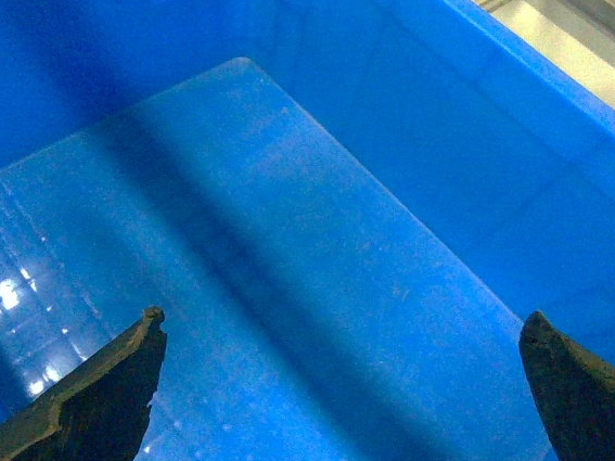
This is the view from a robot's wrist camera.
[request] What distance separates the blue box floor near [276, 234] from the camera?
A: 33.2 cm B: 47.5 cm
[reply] A: 33.2 cm
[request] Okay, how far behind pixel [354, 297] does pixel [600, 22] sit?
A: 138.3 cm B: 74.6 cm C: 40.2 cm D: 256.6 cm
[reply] C: 40.2 cm
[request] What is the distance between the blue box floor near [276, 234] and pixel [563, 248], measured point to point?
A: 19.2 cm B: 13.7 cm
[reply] A: 19.2 cm
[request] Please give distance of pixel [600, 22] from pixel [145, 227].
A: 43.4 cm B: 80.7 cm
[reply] B: 80.7 cm
